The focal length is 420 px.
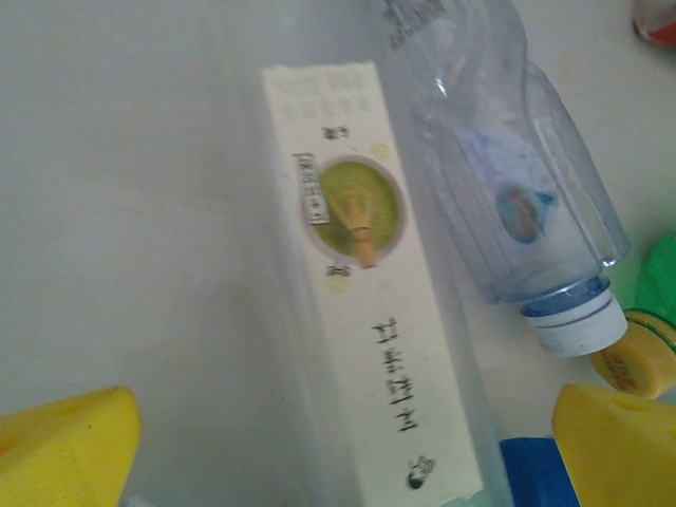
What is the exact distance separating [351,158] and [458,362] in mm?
63

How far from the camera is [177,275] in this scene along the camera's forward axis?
0.153 m

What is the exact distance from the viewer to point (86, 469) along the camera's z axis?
3.04 inches

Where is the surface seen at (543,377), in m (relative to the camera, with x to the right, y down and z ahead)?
(0.092, 0.056, 0.185)

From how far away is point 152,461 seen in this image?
0.143 metres

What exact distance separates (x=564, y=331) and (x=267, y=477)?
121 millimetres

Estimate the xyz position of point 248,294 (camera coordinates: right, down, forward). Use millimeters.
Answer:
(-34, 16, 158)

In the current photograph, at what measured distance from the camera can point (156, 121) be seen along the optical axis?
0.157 metres

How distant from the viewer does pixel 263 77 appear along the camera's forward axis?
0.111 meters

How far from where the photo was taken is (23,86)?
0.483 ft

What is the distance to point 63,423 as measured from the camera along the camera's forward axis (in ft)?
0.244

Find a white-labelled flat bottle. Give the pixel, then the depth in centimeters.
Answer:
(518,201), 14.0 centimeters

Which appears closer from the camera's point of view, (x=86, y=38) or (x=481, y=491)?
(x=481, y=491)

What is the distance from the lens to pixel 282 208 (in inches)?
4.31

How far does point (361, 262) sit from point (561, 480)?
103mm

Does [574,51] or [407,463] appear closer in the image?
[407,463]

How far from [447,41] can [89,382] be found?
16.8cm

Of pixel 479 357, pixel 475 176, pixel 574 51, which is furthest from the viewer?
pixel 574 51
